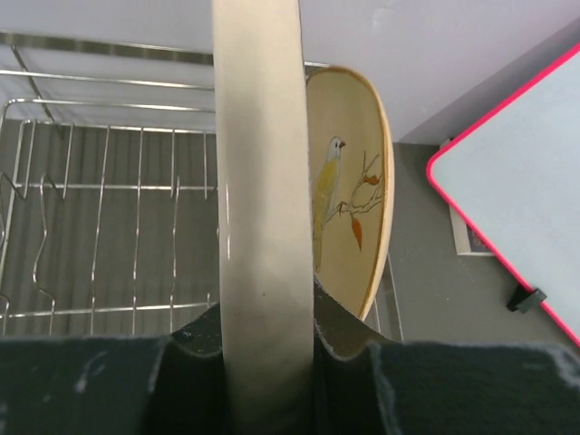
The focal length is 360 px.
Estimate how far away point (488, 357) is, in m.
0.033
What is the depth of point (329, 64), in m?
0.304
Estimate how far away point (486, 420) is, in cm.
3.0
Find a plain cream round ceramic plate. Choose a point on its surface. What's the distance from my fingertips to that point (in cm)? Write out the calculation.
Where the fingertips would meet: pixel (281, 268), depth ≈ 14.9 cm
Plain cream round ceramic plate: pixel (261, 163), depth ≈ 6.7 cm
Forward = object depth − fingertip depth = 6.7 − 14.9 = -8.2 cm
Right of the fingertips ≈ -0.2 cm
Down from the fingertips ≈ -3.1 cm
Straight-line distance = √(forward² + right² + down²) = √((-8.2)² + (-0.2)² + (-3.1)²) = 8.8 cm
